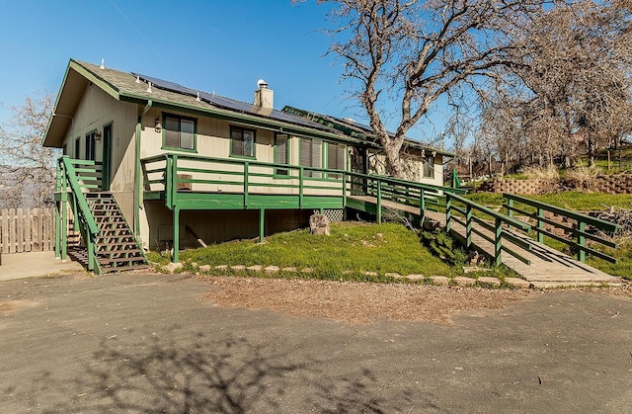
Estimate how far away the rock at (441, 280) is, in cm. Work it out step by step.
Endpoints: (429, 278), (450, 280)
True span ≈ 39.1 cm
Apparent span = sqrt((450 - 429)^2 + (280 - 278)^2) = 21 px
Focal length ≈ 360 px
Distance = focal length * true span / apparent span = 360 * 39.1 / 21 = 670.3 cm
